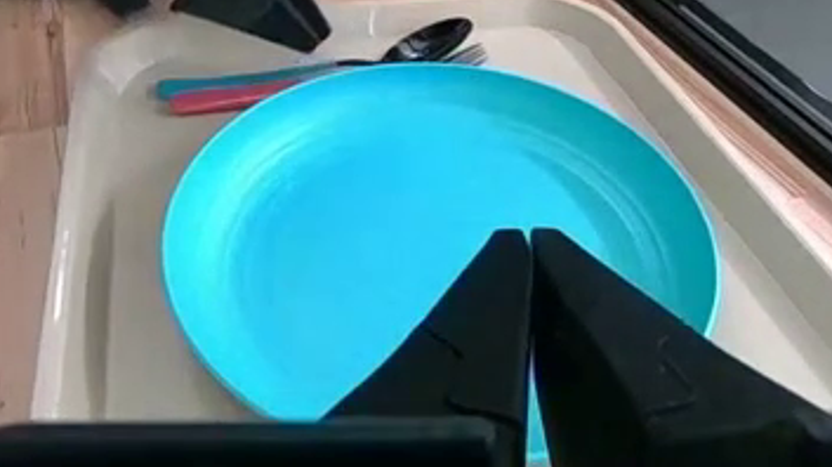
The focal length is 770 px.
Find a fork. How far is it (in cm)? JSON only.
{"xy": [199, 100], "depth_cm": 45.1}
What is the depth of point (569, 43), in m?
0.547
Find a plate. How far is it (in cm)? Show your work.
Position in the image: (345, 196)
Edge pixels: (165, 281), (678, 169)
Apparent size = √((678 - 165)² + (281 - 169)²) = 525 px
True size ≈ 24.8 cm
Distance from the camera = focal length · true size / apparent size = 770 · 24.8 / 525 = 36.4 cm
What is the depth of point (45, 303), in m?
0.311
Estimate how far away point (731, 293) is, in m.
0.375
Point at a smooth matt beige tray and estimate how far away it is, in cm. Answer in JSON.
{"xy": [121, 366], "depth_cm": 31.5}
